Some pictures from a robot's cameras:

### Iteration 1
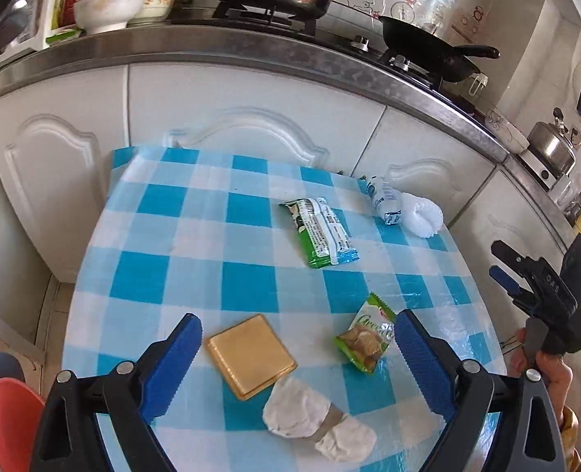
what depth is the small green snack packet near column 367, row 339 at around 21.9 cm
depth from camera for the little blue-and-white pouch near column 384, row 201 around 37.4 cm
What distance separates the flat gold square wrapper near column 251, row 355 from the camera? around 19.1 cm

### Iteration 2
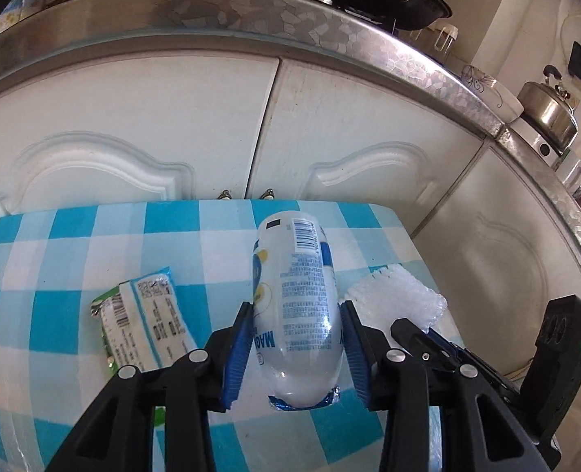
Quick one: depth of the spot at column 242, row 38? around 13.9 cm

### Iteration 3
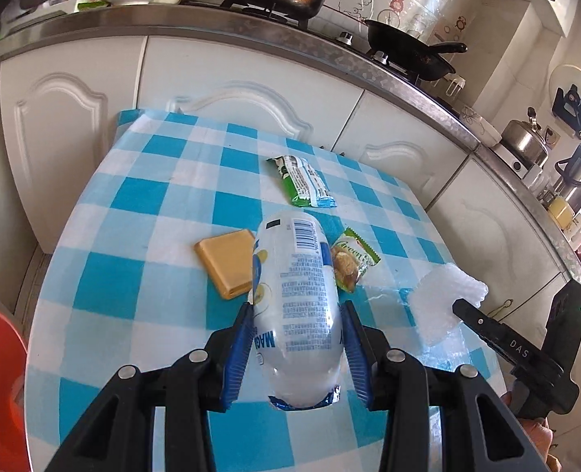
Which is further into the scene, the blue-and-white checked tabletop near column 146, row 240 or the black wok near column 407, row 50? the black wok
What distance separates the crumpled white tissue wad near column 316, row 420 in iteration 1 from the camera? around 14.9 cm
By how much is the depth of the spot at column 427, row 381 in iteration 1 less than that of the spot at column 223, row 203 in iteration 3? 20.3 cm
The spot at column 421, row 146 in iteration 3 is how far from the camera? around 53.6 cm
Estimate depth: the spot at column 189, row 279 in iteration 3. around 19.6 cm
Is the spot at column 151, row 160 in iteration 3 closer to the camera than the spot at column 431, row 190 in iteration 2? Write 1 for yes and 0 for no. 1
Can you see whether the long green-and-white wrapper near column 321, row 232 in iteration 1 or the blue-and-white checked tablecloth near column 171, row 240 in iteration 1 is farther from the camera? the long green-and-white wrapper
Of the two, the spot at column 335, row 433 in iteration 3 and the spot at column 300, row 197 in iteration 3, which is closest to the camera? the spot at column 335, row 433 in iteration 3
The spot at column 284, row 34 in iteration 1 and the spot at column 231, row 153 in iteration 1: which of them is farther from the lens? the spot at column 231, row 153 in iteration 1
